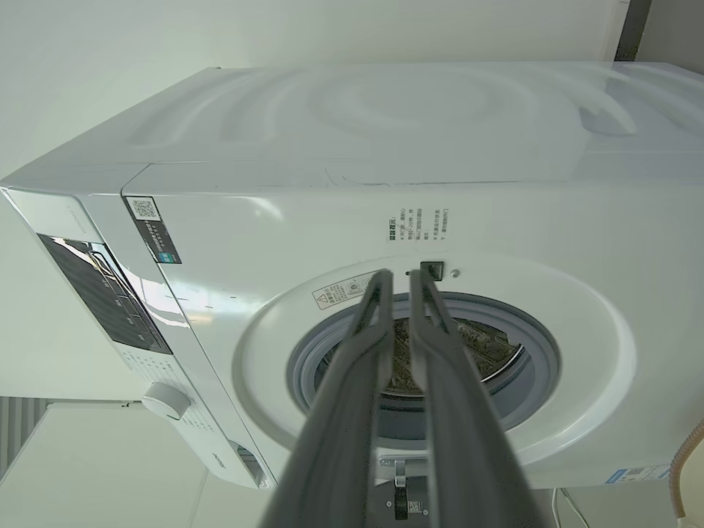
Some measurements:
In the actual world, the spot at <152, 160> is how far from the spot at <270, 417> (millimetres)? About 375 mm apart.
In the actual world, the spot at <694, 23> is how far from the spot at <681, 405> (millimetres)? About 622 mm apart.
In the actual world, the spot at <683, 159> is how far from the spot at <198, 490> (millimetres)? About 1508 mm apart.
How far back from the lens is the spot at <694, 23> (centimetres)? Approximately 52.0 cm.
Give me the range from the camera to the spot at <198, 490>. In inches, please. Depth: 49.1 in.
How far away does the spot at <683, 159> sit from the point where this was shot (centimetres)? 27.2 cm or so.
